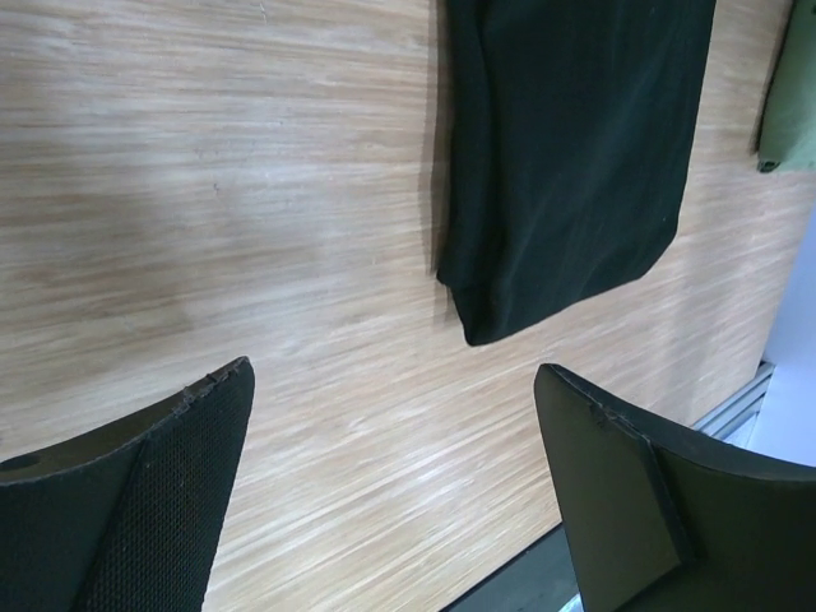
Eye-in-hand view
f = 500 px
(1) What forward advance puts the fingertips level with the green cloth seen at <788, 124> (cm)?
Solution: To be level with the green cloth seen at <788, 124>, the gripper must still advance 25.4 cm.
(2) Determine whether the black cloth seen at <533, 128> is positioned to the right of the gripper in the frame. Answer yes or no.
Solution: yes
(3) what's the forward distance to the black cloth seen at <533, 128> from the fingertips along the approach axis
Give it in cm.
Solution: Only counting the approach direction, the black cloth seen at <533, 128> is forward of the fingertip plane by 10.8 cm.
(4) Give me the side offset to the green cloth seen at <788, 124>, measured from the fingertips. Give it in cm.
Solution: The lateral shift required before the jaws line up with the green cloth seen at <788, 124> is 28.5 cm right.
